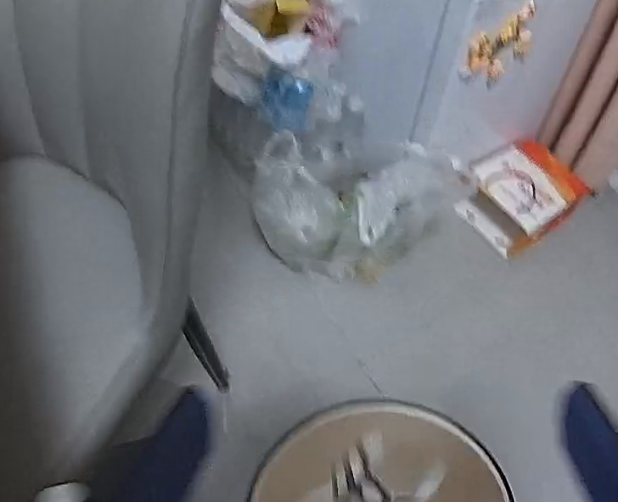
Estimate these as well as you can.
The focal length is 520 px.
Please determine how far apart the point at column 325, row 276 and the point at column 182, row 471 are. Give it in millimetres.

956

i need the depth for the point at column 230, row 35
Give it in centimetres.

94.0

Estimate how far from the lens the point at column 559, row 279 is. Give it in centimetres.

109.2

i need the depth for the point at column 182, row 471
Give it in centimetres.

10.2

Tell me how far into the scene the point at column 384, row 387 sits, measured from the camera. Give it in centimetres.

92.4

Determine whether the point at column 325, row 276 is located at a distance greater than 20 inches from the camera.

Yes

